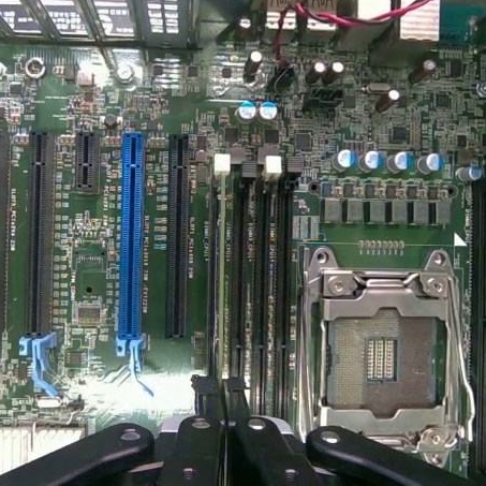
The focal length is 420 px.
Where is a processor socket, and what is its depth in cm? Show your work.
Location: (383, 341)
Endpoints: (297, 352), (463, 357)
Size in pixels = √((463 - 297)² + (357 - 352)²) = 166 px
Real size ≈ 7.8 cm
Depth = focal length · real size / size in pixels = 420 · 7.8 / 166 = 19.7 cm
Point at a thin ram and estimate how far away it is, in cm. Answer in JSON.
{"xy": [212, 281], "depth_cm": 19.4}
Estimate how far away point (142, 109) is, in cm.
19.5
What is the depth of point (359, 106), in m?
0.199
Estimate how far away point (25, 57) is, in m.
0.193
